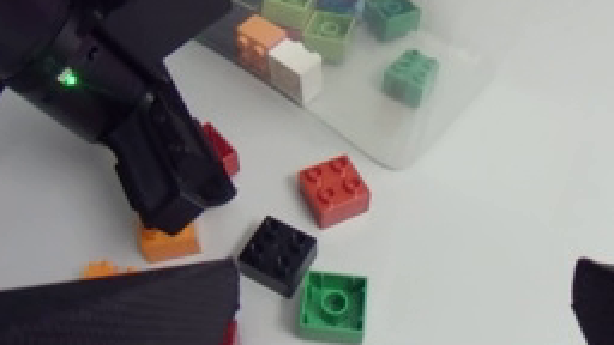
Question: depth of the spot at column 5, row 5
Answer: 7.6 in.

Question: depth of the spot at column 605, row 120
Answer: 14.4 in.

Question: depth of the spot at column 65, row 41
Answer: 8.4 in.

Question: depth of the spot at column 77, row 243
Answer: 12.2 in.

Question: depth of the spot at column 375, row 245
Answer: 12.2 in.

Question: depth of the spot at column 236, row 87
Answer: 15.2 in.

